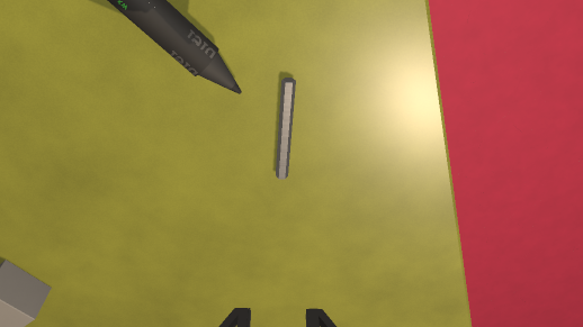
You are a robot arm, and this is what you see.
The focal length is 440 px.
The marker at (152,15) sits seven inches from the camera.
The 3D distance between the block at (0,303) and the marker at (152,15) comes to nine inches.
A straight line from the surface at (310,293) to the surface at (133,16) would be nine inches long.
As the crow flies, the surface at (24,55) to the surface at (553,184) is sixty-one inches.
